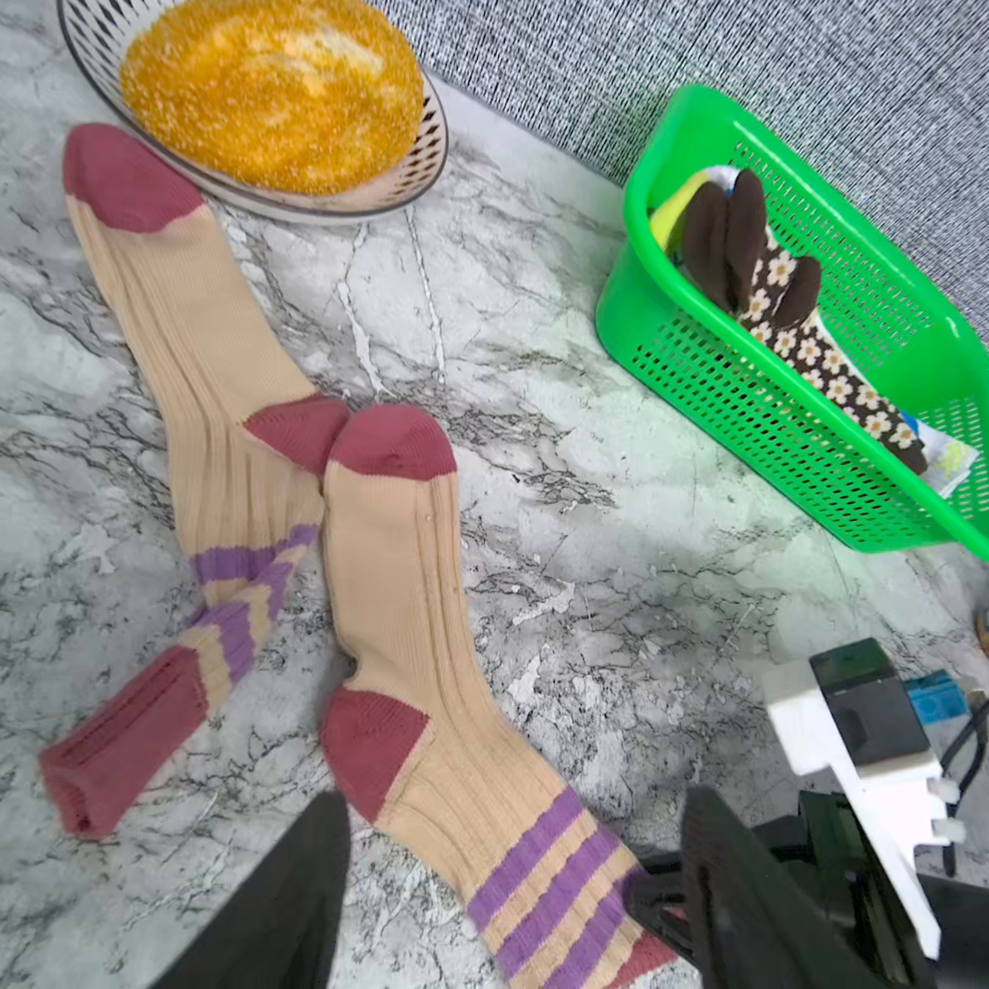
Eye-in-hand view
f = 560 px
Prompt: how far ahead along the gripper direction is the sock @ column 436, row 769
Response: around 0.104 m

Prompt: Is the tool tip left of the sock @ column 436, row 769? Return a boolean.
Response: false

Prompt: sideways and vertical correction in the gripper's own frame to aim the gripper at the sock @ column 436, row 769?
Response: left 0.031 m and down 0.119 m

